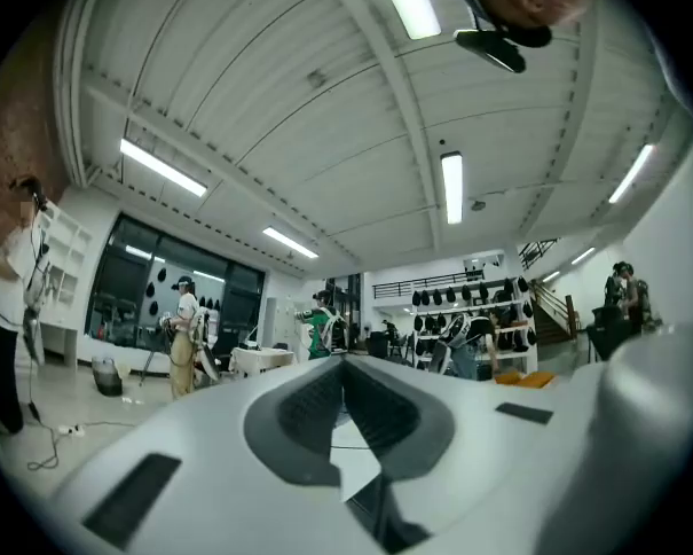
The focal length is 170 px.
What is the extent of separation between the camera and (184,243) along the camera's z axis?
2803 millimetres

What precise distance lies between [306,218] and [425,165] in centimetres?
204.5

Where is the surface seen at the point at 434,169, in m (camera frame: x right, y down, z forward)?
(1.101, -1.332, 1.813)

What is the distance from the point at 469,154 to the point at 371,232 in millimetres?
2078

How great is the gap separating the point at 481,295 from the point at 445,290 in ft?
2.141

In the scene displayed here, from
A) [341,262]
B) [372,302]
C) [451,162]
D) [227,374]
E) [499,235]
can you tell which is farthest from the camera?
[372,302]

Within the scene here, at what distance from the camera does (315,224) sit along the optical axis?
3063 millimetres

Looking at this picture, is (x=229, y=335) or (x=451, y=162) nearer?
(x=451, y=162)

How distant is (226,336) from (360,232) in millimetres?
3091

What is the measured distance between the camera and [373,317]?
24.127 ft

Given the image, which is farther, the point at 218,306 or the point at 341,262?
the point at 341,262

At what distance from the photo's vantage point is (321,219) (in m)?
2.942

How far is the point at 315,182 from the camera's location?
215.0 centimetres

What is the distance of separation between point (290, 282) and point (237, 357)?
288.8cm

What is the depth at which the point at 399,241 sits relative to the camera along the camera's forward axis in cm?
357.1

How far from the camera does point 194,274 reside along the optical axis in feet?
9.625

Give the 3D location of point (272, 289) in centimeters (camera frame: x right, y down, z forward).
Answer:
(-195.6, 32.3, 433.2)

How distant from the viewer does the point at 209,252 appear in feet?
10.763

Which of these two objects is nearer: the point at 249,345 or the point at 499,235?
the point at 249,345

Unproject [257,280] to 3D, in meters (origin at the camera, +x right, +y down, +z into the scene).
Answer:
(-2.367, 0.083, 4.279)

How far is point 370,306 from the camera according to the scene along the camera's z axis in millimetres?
7464

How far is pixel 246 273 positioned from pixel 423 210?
418.0 centimetres

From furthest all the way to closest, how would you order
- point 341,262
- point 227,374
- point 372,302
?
point 372,302
point 341,262
point 227,374
